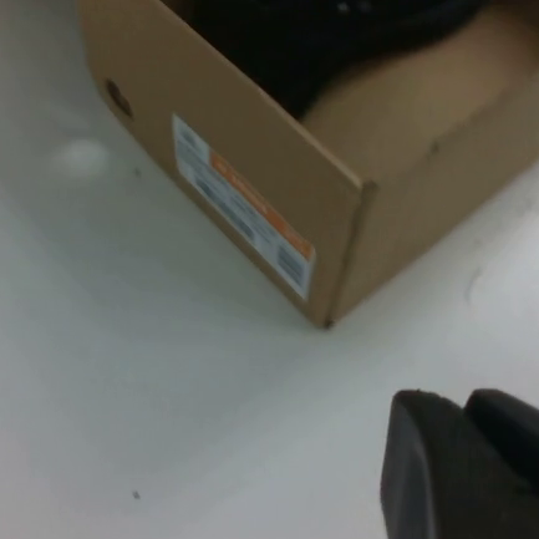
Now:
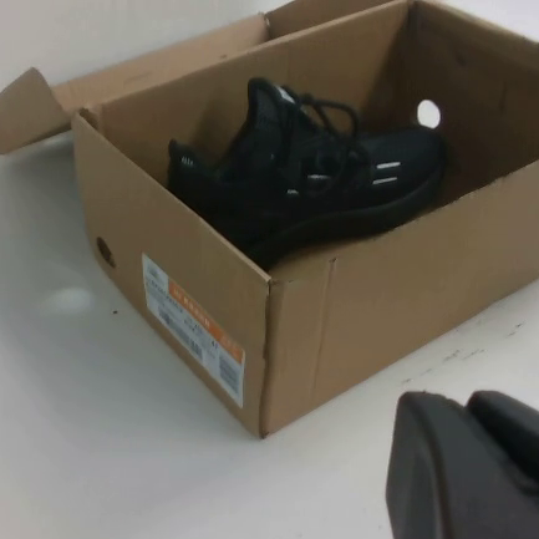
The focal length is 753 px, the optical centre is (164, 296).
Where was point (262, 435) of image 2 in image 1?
[327, 324]
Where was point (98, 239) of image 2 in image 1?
[108, 82]
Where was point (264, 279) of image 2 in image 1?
[355, 184]
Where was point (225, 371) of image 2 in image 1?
[286, 262]
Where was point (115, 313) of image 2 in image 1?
[136, 173]
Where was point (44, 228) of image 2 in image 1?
[33, 61]
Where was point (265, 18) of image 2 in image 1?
out of view
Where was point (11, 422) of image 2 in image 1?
[42, 320]
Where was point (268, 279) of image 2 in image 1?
[359, 184]
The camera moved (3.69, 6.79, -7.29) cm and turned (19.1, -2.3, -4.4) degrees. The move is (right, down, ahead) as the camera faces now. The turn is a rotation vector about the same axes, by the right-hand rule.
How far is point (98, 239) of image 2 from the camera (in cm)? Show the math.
In image 1: (108, 82)
Lens distortion: small
With the camera's turn undone = (108, 82) rotated by (-19.1, 2.3, 4.4) degrees = (147, 336)
Shift in y = 336 - 239 = 97 px
Pixels from centre = 336 - 296 = 40 px
Depth = (focal length * move down - pixels from centre * move ahead) / shift = (753 * 6.79 - 40 * (-7.29)) / 97 = (5112.87 - (-291.6)) / 97 = 5404.47 / 97 = 55.7 cm
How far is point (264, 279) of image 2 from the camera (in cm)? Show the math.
In image 1: (355, 184)
Lens distortion: small
With the camera's turn undone = (355, 184) rotated by (-19.1, 2.3, 4.4) degrees = (388, 454)
Shift in y = 454 - 279 = 175 px
Pixels from centre = 454 - 296 = 158 px
Depth = (focal length * move down - pixels from centre * move ahead) / shift = (753 * 6.79 - 158 * (-7.29)) / 175 = (5112.87 - (-1151.82)) / 175 = 6264.69 / 175 = 35.8 cm
